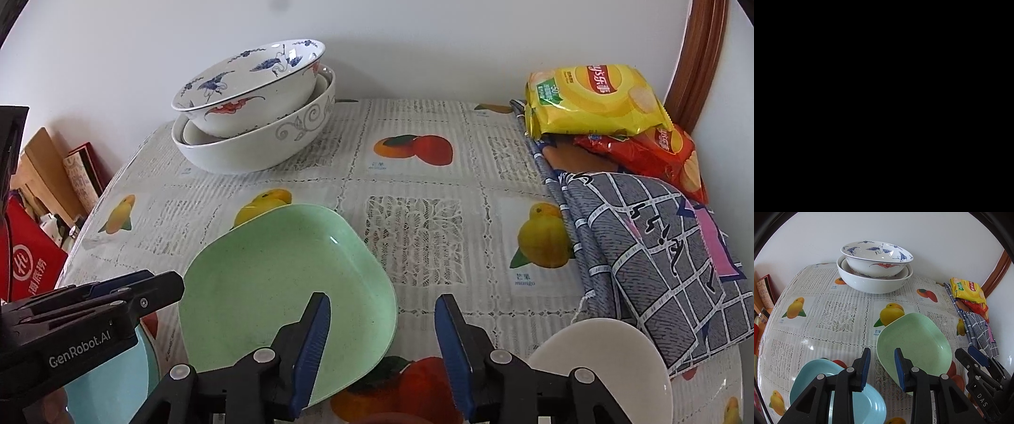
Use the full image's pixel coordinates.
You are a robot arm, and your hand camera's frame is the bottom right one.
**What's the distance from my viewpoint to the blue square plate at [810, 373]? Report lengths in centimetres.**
11.5 cm

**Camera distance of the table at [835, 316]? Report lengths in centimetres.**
19.1 cm

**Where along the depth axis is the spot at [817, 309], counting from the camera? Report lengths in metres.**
0.190 m

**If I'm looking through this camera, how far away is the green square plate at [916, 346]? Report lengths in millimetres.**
194 mm

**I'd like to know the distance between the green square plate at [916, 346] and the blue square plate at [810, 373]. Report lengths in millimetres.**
202 mm

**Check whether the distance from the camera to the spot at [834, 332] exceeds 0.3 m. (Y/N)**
N

